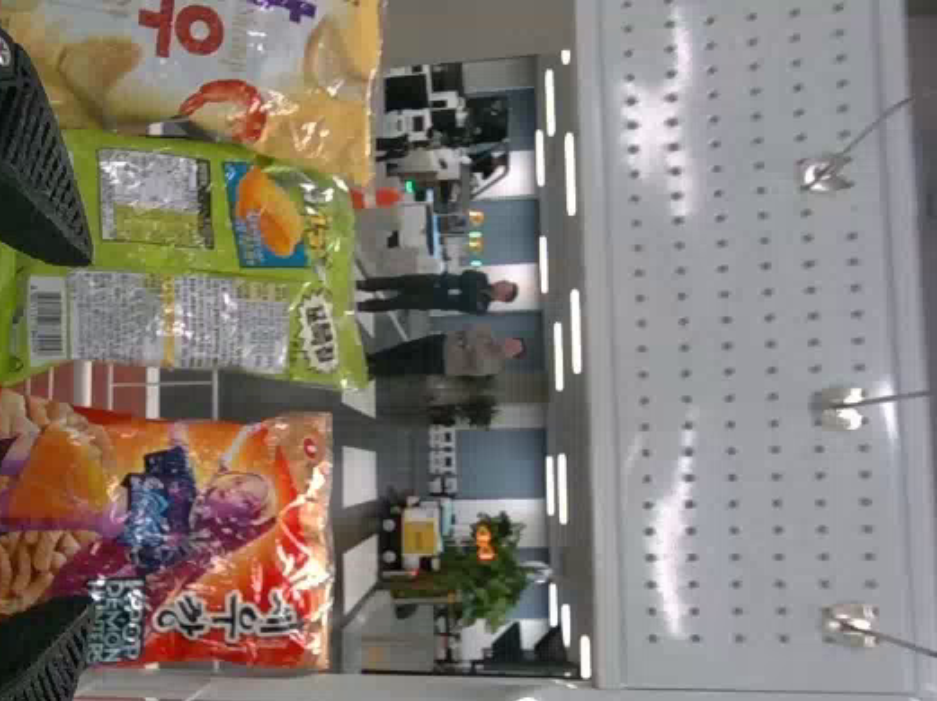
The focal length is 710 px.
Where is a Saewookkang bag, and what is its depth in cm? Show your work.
Location: (187, 525)
Opposite edges: (149, 661), (155, 421)
Size in the image = √((155 - 149)² + (661 - 421)²) = 240 px
Physical size ≈ 13.8 cm
Depth = focal length · physical size / size in the image = 710 · 13.8 / 240 = 40.8 cm
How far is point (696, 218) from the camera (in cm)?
41.3
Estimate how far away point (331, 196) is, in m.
0.505
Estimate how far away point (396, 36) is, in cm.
248.6
